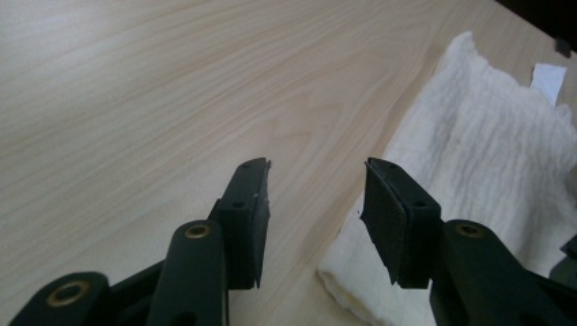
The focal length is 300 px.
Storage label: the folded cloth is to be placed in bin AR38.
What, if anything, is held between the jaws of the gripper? The gripper is not holding anything between its jaws.
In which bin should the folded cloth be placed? The folded cloth should be placed in bin AR38.
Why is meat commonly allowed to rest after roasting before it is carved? Resting helps the meat retain its juices when it is carved.
What's the z-distance of the towel at [490, 156] from the camera? (Unit: m) No need to be exact. approx. 0.23 m
Quick one: depth of the spot at [238, 226]? (Unit: m) No need to be exact. approx. 0.07 m
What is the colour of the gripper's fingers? Black
Depth of the spot at [513, 237] from the viewer? (Unit: m) No need to be exact. approx. 0.19 m
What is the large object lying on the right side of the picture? It is a piece of cloth with a wrinkled texture.
